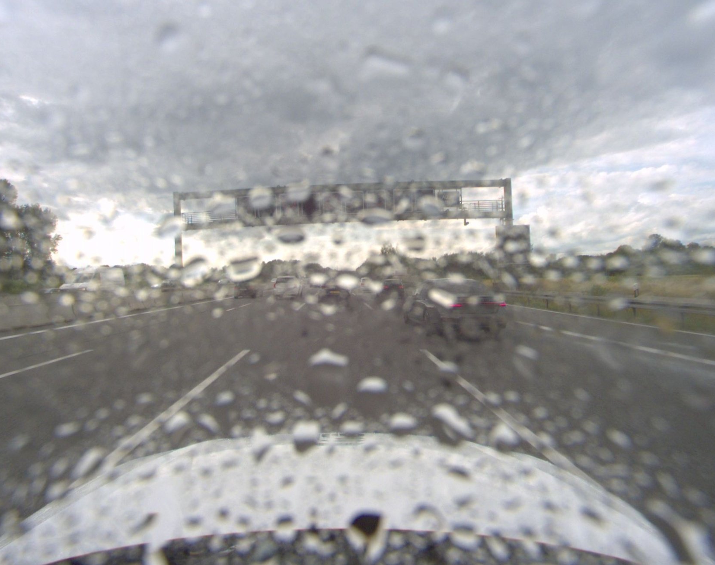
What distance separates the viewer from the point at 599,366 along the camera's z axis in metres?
7.58

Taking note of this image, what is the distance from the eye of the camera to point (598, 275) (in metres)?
61.0

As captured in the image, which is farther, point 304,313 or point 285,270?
point 285,270

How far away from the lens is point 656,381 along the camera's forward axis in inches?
256

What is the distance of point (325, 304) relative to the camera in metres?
21.6

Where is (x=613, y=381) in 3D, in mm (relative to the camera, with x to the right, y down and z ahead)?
(3728, 1425, 6538)

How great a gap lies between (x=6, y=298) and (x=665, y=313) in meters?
26.1

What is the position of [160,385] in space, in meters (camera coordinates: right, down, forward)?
(-2.98, 1.52, 6.10)

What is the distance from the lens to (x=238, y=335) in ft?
38.1

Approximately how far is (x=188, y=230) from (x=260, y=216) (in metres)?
5.95

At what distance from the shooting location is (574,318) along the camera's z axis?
16.2 m

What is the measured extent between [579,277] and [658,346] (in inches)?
2360

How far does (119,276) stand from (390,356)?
29.6 m

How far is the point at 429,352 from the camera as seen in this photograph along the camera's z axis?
8740mm

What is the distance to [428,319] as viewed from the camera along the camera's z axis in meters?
9.61

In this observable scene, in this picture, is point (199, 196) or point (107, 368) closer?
point (107, 368)

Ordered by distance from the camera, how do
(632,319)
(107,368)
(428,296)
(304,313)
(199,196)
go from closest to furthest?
1. (107,368)
2. (428,296)
3. (632,319)
4. (304,313)
5. (199,196)

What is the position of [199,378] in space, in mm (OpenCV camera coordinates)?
(-2525, 1494, 6498)

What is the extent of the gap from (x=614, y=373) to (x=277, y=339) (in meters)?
7.19

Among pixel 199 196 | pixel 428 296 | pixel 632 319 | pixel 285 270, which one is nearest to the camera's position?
pixel 428 296

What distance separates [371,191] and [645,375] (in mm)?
28265

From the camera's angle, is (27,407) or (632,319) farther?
(632,319)

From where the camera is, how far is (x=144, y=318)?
17.0 metres
